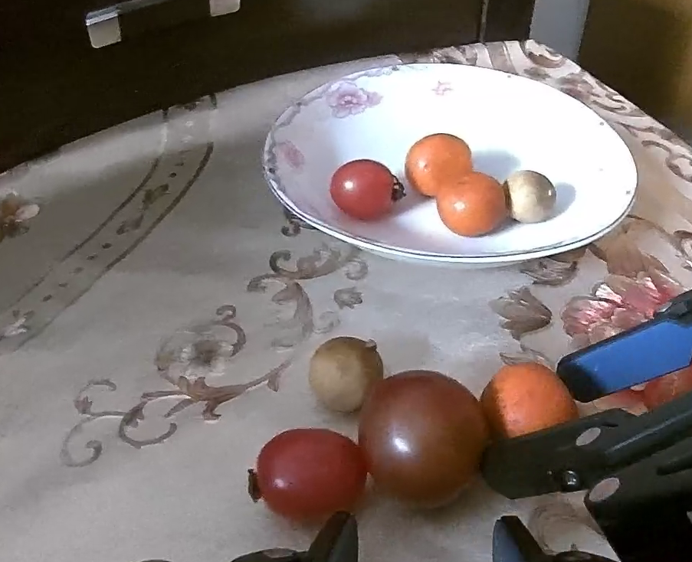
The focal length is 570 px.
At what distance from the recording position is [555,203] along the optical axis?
0.277m

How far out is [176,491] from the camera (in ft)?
0.604

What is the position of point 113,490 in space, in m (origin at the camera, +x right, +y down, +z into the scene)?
(-0.086, 0.071, 0.184)

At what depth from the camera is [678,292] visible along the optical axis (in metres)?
0.240

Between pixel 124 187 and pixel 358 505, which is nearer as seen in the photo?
pixel 358 505

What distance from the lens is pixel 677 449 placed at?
0.297 feet

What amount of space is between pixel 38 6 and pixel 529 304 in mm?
321

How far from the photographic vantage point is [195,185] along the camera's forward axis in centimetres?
31.3

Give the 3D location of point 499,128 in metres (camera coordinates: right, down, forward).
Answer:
(0.088, -0.094, 0.325)

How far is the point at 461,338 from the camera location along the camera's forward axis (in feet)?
0.747

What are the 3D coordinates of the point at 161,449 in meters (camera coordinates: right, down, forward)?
(-0.070, 0.059, 0.197)

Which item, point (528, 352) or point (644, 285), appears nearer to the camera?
point (528, 352)

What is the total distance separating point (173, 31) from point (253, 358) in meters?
0.226

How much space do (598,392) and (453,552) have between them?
0.074 meters

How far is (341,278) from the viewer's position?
25.7 centimetres

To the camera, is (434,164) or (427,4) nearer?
(434,164)

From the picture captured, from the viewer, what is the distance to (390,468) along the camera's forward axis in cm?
15.9

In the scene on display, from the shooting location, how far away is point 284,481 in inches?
6.43

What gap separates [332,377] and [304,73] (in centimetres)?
25.3

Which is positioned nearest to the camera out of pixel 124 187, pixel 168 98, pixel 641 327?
pixel 641 327

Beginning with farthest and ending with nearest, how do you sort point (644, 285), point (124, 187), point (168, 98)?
point (168, 98) > point (124, 187) > point (644, 285)

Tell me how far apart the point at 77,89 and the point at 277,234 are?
17.5 cm

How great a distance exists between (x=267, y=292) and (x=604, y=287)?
6.01 inches
